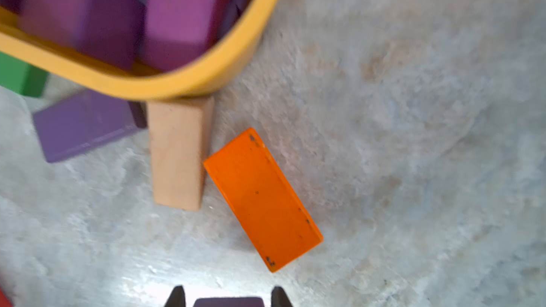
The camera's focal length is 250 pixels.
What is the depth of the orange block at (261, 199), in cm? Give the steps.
True size ≈ 2.6 cm
Endpoints: (236, 216), (288, 183)
Size in the image = √((288 - 236)² + (216 - 183)²) = 62 px
Depth = focal length · true size / size in the image = 250 · 2.6 / 62 = 10.5 cm
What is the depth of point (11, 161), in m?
0.154
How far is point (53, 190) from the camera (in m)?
0.152
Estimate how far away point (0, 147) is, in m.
0.155
